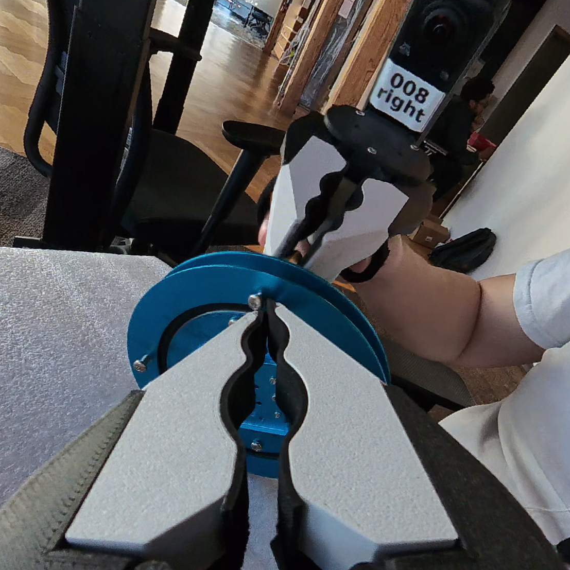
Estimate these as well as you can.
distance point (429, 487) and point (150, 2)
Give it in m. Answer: Roughly 0.550 metres in a straight line.
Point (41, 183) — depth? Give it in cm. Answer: Approximately 171.6 centimetres.
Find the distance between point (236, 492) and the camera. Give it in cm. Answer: Close to 6.8 centimetres.
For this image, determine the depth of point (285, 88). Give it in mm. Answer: 5346 millimetres, roughly.
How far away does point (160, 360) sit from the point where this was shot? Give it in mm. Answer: Point (160, 360) sits about 171 millimetres away.
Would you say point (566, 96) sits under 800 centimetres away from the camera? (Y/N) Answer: Y
